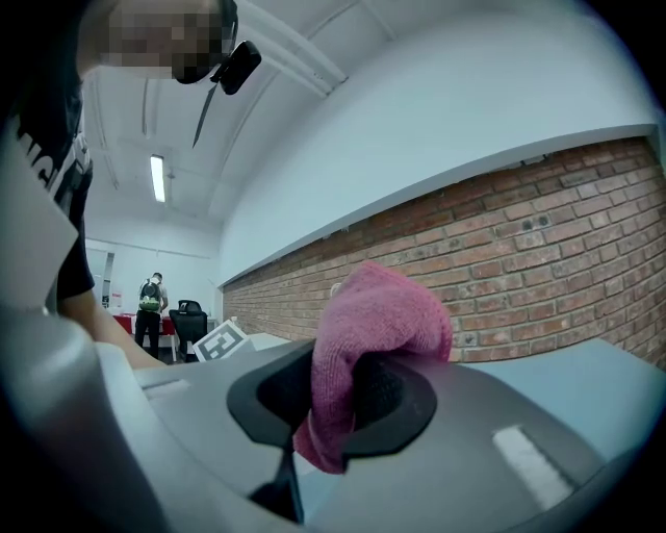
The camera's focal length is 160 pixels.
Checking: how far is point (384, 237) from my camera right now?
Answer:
719 mm.
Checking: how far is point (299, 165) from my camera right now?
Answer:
1129 mm.
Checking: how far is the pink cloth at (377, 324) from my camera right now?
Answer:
73 mm.
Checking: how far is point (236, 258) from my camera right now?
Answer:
1985 mm.
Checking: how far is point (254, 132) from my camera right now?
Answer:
1658 mm.
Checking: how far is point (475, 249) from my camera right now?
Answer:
457 mm.
